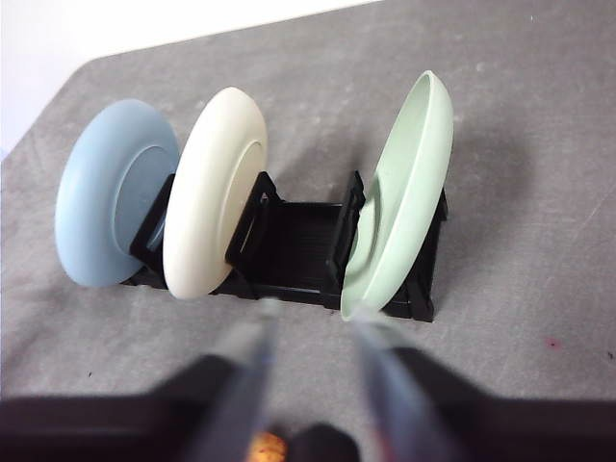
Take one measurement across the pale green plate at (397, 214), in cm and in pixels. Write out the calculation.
Physical size: about 16.1 cm
Opposite edges: (361, 313), (442, 85)
Size in the image = sqrt((442 - 361)^2 + (313 - 85)^2) = 242 px
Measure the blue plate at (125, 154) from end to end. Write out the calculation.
Physical size: about 18.6 cm
Opposite edges: (80, 284), (143, 103)
Size in the image = sqrt((143 - 80)^2 + (284 - 103)^2) = 192 px
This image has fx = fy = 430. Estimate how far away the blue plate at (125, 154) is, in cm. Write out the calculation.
Depth = focal length * physical size / size in the image = 430 * 18.6 / 192 = 41.7 cm
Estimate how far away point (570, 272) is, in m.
0.358
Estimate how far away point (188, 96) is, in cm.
73.2
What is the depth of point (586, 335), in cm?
32.9
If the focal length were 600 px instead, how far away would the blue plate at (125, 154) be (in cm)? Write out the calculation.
Depth = focal length * physical size / size in the image = 600 * 18.6 / 192 = 58.1 cm
